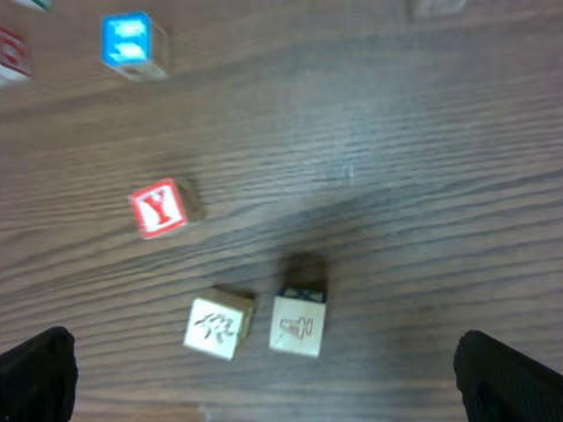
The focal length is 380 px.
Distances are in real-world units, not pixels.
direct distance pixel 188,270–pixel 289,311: 0.08 m.
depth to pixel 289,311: 0.22 m.
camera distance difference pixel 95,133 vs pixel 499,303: 0.04 m.
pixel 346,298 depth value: 0.24 m.
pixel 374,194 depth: 0.24 m.
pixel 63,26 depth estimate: 0.27 m.
